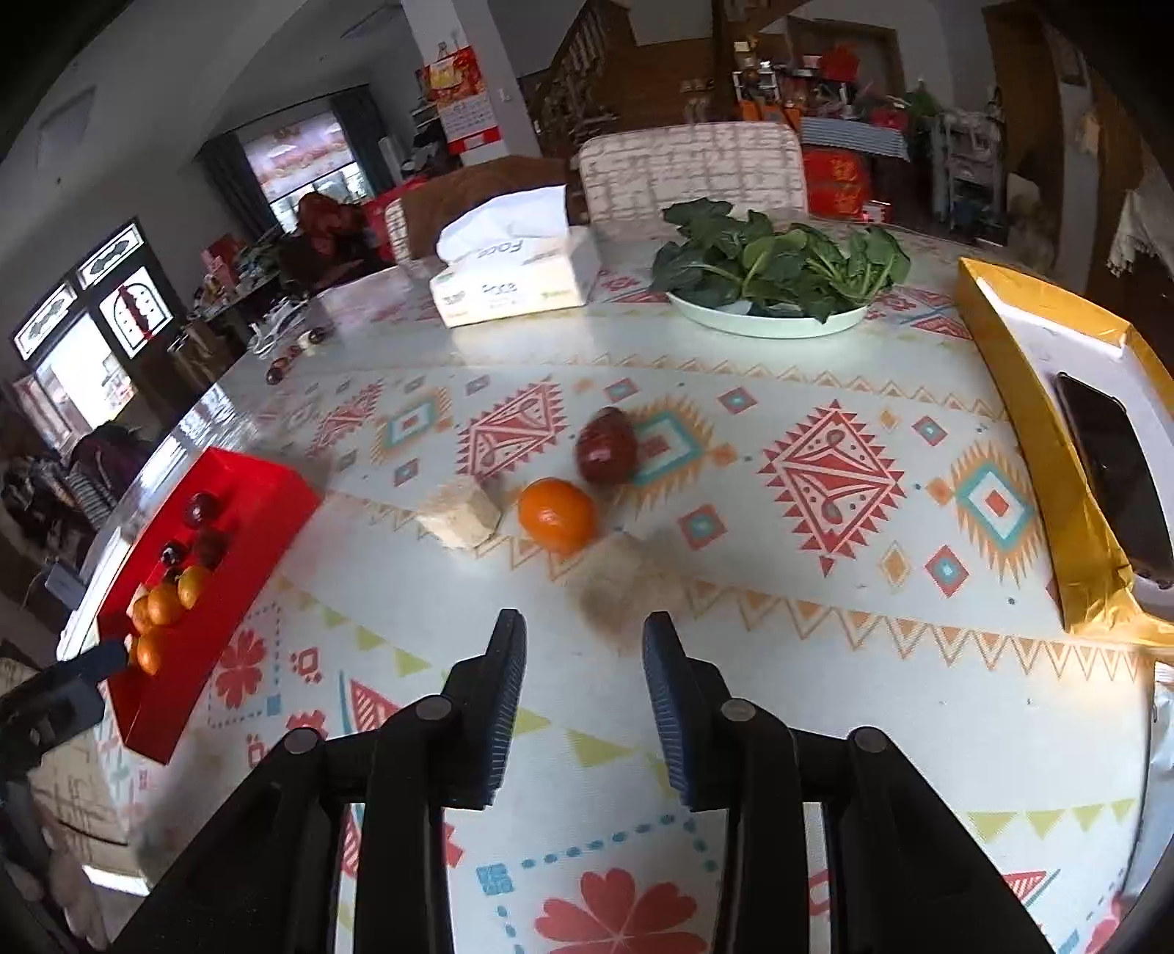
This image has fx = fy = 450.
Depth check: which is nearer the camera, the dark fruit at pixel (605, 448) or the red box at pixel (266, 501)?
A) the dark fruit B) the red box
A) the dark fruit
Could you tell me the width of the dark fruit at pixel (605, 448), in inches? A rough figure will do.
1 inch
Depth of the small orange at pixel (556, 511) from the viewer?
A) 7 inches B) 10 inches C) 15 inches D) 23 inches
A) 7 inches
